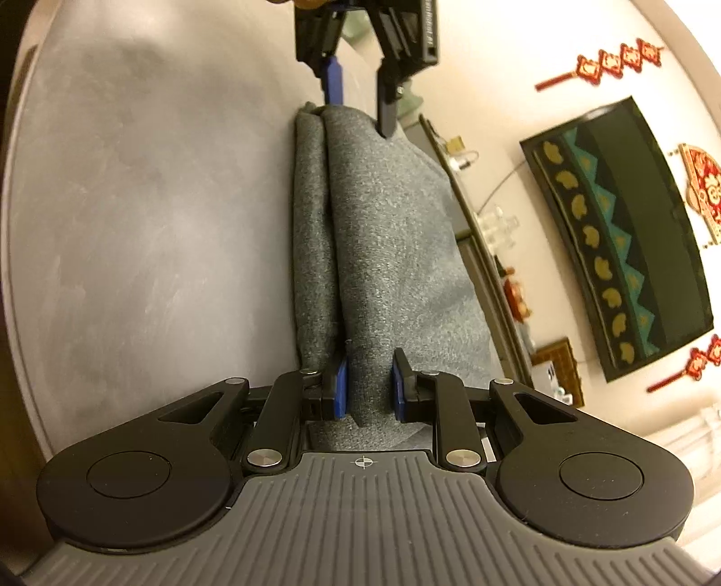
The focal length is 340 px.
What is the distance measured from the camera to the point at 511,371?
151.4cm

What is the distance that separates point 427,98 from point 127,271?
2.221m

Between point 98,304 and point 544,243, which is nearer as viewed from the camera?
point 98,304

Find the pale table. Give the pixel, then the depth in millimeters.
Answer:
(135, 203), 137 millimeters

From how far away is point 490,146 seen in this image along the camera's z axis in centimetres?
178.2

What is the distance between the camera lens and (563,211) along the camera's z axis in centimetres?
156.8

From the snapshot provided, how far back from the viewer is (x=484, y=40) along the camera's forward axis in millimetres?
1684

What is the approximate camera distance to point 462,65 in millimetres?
1775

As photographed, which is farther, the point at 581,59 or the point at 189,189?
the point at 581,59

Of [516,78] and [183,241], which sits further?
[516,78]

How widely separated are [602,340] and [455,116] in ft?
5.213

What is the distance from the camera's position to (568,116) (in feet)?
5.112

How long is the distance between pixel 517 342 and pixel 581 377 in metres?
0.640

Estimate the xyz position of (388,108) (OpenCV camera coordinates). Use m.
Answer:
(0.014, -0.135, 0.222)

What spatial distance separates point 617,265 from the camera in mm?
1445

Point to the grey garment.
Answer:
(388,253)

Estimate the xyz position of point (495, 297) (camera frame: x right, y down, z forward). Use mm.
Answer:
(602, 27, 1524)

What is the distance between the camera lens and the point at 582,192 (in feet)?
4.913

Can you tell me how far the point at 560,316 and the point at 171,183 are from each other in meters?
1.981
